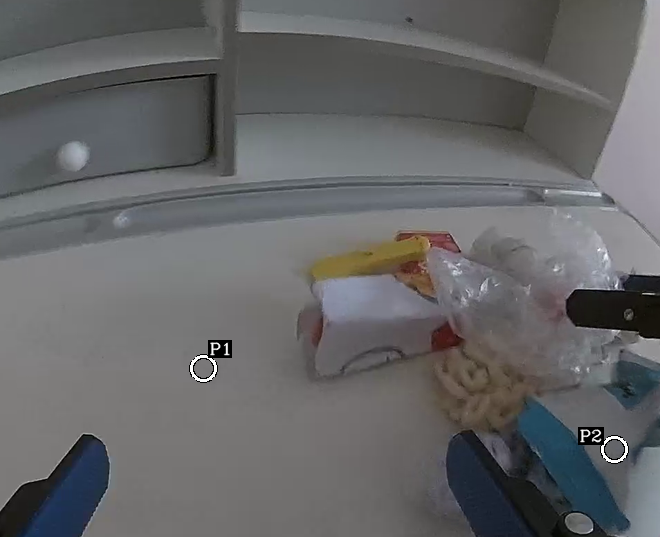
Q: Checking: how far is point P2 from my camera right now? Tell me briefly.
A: Estimated at 12.9 cm.
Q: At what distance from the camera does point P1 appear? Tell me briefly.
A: I'd estimate 20.3 cm.
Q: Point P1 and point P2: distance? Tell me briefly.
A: I get 19.4 cm.
